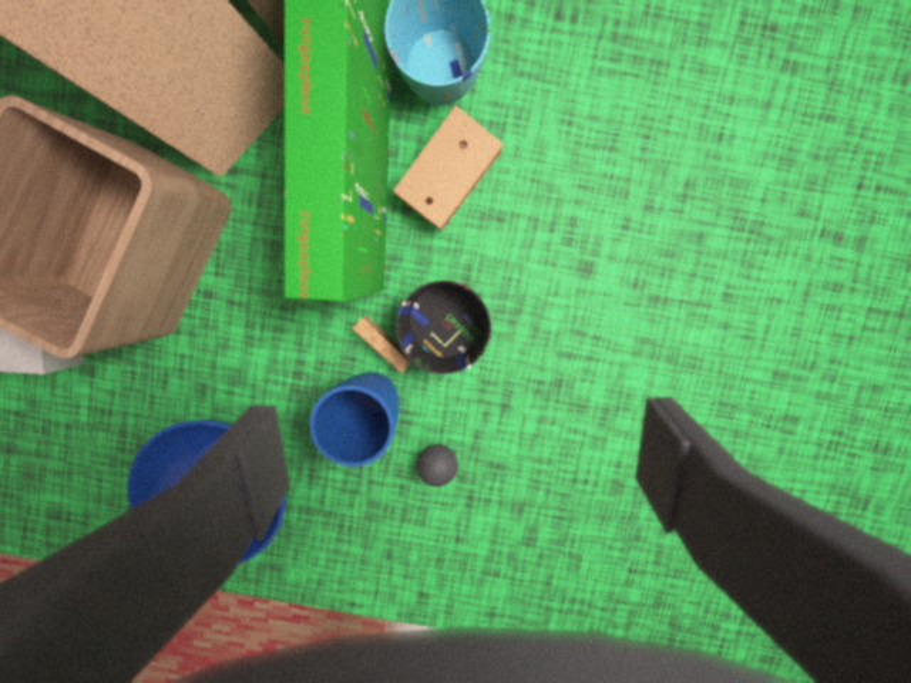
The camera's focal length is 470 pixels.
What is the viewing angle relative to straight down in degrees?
8 degrees

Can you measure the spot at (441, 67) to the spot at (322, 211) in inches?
8 inches

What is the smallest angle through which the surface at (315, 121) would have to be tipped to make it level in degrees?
0 degrees

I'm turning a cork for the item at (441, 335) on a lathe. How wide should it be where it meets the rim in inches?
3 inches

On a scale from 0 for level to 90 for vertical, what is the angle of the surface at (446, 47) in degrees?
0 degrees

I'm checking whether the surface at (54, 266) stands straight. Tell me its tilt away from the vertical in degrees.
0 degrees

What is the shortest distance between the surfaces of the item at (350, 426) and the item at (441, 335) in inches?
1 inch

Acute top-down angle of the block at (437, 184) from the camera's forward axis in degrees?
35 degrees

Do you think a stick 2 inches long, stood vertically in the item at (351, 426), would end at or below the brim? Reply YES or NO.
YES

